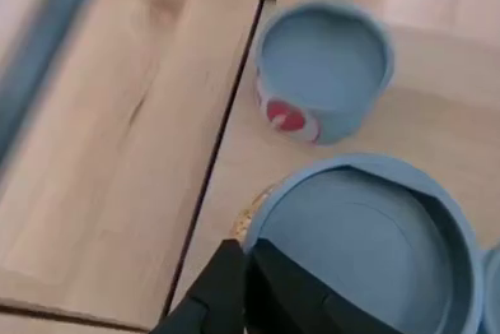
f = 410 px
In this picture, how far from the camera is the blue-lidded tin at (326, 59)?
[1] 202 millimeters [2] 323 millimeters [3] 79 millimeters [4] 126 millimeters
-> [1]
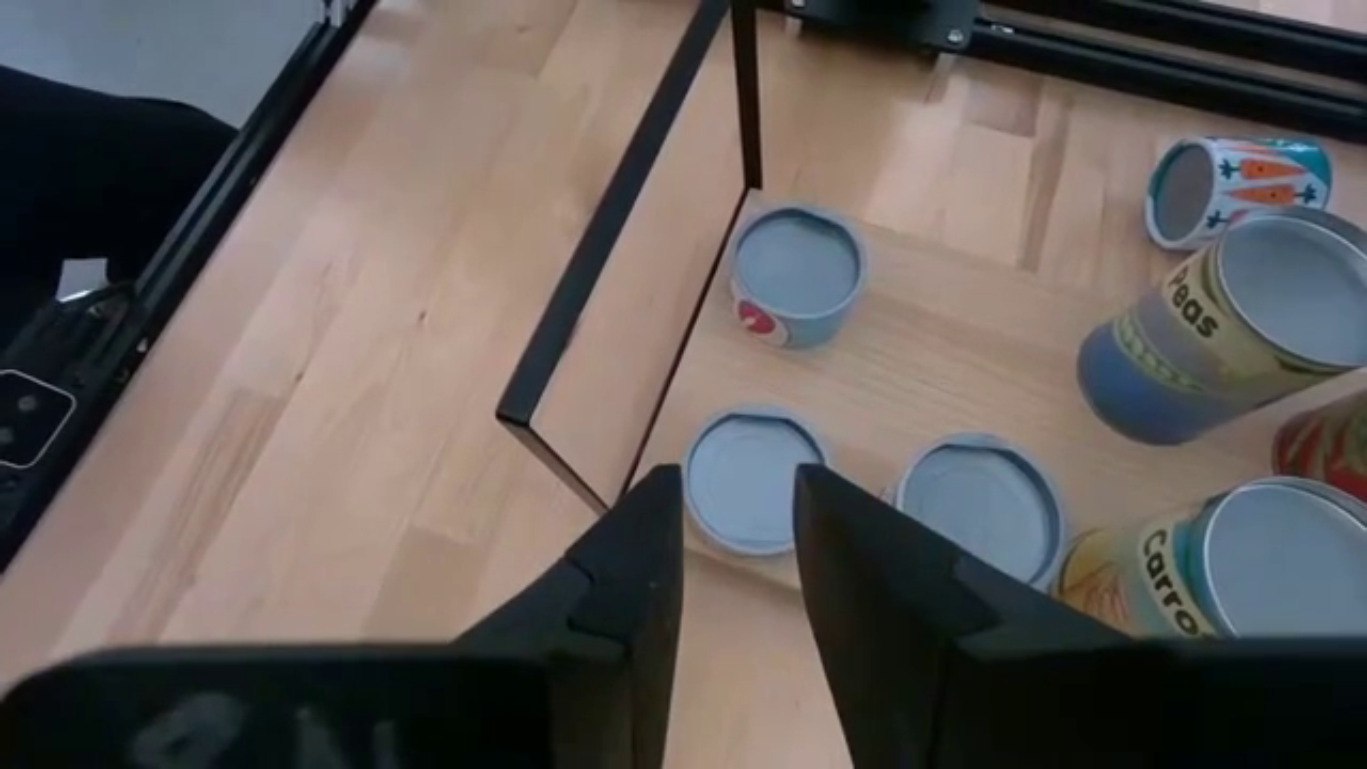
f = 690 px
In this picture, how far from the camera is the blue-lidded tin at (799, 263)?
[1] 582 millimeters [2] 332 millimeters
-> [2]
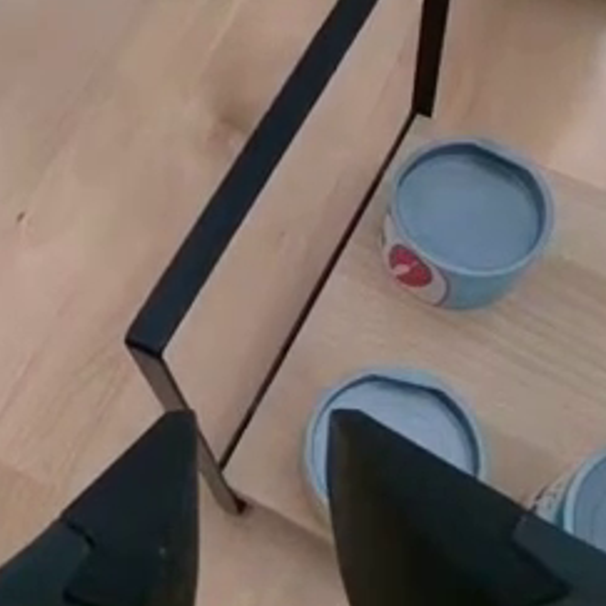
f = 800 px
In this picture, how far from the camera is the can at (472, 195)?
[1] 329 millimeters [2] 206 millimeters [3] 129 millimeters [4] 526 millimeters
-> [1]
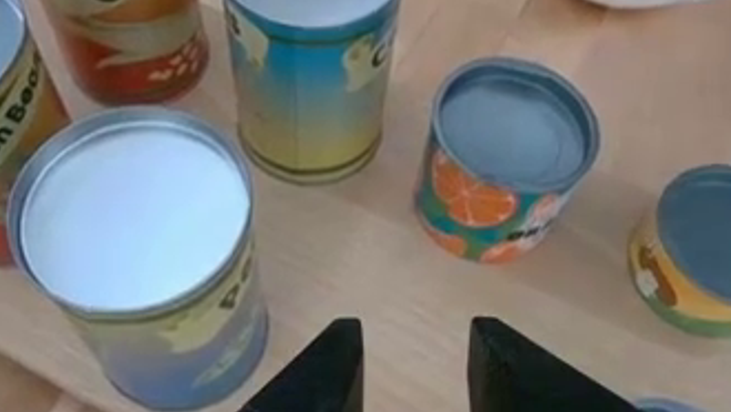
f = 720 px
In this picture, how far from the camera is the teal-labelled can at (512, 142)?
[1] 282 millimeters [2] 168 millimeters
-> [1]
